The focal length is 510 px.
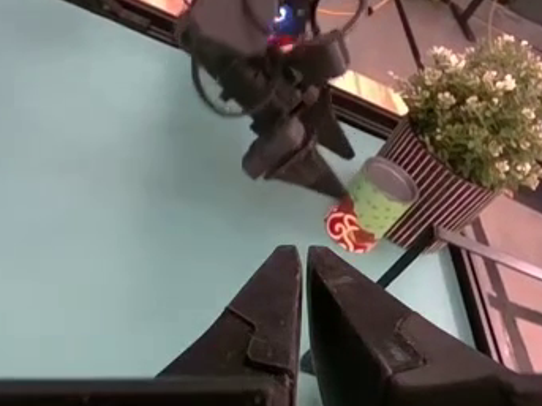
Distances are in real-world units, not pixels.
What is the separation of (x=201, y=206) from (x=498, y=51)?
0.327 metres

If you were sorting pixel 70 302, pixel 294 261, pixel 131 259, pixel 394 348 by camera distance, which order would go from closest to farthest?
pixel 394 348, pixel 294 261, pixel 70 302, pixel 131 259

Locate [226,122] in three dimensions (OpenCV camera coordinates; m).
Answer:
(-0.053, -0.096, 0.613)

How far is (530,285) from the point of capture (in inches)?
81.21

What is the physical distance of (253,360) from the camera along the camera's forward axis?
0.205ft

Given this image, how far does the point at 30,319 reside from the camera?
14.00 inches

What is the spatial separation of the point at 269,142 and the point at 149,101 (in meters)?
0.215

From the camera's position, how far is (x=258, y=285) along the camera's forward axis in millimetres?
85

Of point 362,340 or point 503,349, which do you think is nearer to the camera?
point 362,340

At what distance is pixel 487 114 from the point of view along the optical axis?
0.478 m

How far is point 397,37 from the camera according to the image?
3.128m

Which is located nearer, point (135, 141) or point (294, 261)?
point (294, 261)

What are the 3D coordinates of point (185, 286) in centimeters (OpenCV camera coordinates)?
(-7.1, 6.9, 43.0)

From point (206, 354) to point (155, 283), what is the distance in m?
0.368

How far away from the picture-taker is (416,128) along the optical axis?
0.535 metres

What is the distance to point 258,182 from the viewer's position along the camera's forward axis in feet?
1.844

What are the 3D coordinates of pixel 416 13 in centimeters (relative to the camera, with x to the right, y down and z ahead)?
(99.6, -130.0, 349.7)

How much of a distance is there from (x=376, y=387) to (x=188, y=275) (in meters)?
0.387

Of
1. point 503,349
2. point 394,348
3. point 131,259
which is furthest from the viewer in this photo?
point 503,349

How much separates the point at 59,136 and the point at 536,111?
0.445m

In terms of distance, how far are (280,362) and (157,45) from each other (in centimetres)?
65.6

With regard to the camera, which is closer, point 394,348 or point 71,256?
point 394,348

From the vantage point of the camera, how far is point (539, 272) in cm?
33.5
